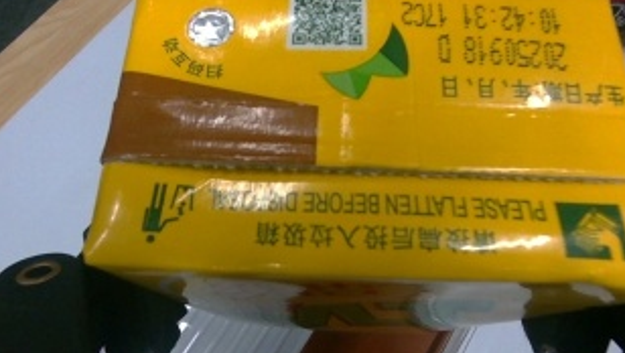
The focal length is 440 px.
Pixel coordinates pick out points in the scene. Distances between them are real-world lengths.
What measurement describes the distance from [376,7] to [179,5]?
0.034 metres

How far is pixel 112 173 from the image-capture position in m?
0.066

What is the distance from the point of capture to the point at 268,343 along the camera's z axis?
9.69 inches

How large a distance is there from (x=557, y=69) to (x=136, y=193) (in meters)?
0.069

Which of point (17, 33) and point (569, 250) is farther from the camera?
point (17, 33)

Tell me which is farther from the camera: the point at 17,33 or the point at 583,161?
the point at 17,33

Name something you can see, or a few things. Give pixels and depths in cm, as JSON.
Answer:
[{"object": "carton", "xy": [376, 128], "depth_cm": 6.8}]

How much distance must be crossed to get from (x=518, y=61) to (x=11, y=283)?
89mm

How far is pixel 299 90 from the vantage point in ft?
0.230

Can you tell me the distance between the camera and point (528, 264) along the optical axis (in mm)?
62

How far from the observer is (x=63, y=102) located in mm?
328

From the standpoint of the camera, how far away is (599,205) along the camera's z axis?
0.065 m

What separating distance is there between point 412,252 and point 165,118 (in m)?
0.043

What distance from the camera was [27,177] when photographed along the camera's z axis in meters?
0.304

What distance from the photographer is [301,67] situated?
7.1 centimetres

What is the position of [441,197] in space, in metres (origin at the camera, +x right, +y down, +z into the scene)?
(0.019, 0.003, 0.065)

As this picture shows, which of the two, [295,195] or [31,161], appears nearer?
[295,195]

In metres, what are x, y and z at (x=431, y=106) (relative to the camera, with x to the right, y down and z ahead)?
(0.019, -0.011, 0.070)
